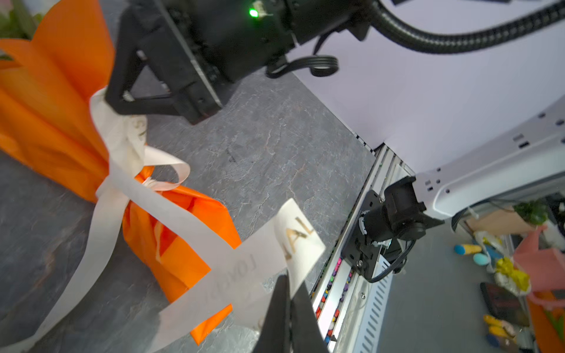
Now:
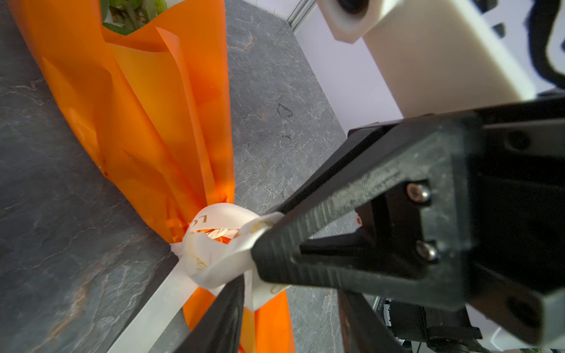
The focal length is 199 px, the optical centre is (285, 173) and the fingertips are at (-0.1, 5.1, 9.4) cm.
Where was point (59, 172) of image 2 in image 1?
[9, 182]
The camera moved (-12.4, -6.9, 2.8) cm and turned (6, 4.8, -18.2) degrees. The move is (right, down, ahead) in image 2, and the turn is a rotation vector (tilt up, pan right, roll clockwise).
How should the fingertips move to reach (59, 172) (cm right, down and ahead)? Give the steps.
Match in image 1: (9, 182)
Lens distortion: small
Corrected for the turn = (9, 182) rotated by (-6, -4.8, 18.2) degrees = (-32, 105)
Disparity in x = -32 - 59 = -91 px
Pixels from centre = -32 - 285 = -317 px
Depth = (focal length * move right - pixels from centre * move ahead) / disparity = (199 * (-12.4) - (-317) * 2.8) / (-91) = (-2467.6 - (-887.6)) / (-91) = -1580 / (-91) = 17.4 cm
Right of the camera = (x - centre x) * depth / focal length = (59 - 285) * 17.4 / 199 = -19.8 cm
Down from the camera = (y - centre y) * depth / focal length = (172 - 173) * 17.4 / 199 = -0.1 cm
From the fingertips = (right, down, depth) - fingertips = (-19.8, -0.1, 17.4) - (-0.1, 5.1, 9.4) = (-19.7, -5.2, 8.0) cm
If I closed now, would that point be between the fingertips? no
